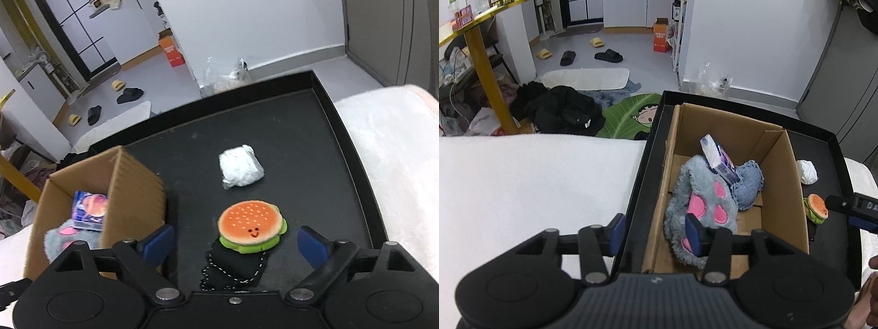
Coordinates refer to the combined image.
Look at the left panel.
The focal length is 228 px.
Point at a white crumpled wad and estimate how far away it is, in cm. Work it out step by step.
Pixel: (240, 171)
Edge pixels: (234, 148), (245, 186)
Size in the image = sqrt((245 - 234)^2 + (186 - 148)^2) = 40 px
Physical size: about 4.5 cm
Depth = focal length * physical size / size in the image = 228 * 4.5 / 40 = 25.6 cm
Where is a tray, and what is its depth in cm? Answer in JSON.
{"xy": [290, 125], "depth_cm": 28.7}
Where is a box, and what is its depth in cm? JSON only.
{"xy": [131, 186], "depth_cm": 20.7}
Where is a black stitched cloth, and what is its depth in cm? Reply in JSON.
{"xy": [235, 267], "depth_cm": 20.0}
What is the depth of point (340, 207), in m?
0.214
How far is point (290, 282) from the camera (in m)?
0.188
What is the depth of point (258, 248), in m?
0.196
